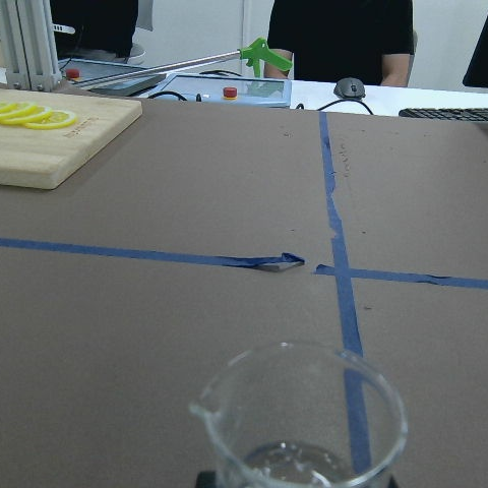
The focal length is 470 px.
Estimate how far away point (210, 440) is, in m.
0.202
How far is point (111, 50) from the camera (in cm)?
155.3
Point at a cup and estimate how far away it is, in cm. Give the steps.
Pixel: (297, 414)
Endpoints: (197, 415), (405, 415)
Span in pixels = 405 - 197 = 208 px
Actual span ≈ 9.4 cm
Depth = focal length * actual span / span in pixels = 470 * 9.4 / 208 = 21.2 cm
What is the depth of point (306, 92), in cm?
119.4
